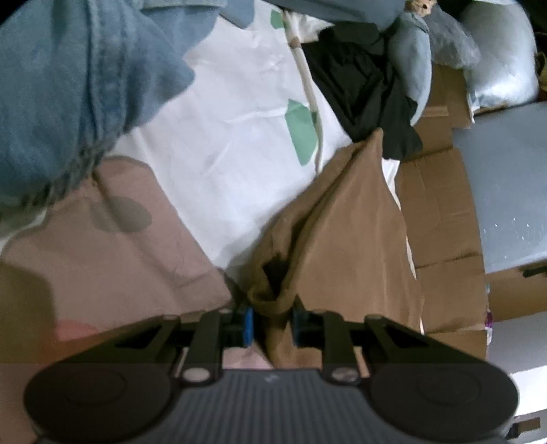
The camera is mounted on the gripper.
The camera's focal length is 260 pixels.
**Question:** If I'm looking through this camera, how far away is the point at (440, 191)?
**Answer:** The depth is 21.1 inches.

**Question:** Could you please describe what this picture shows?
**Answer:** A dark gripper reaches towards a brown piece of cloth, with blue denim, white patterned fabric and other crumpled cloth items around it.

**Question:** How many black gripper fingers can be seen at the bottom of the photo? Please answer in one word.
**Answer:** Two

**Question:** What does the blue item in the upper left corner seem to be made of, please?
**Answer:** Denim fabric

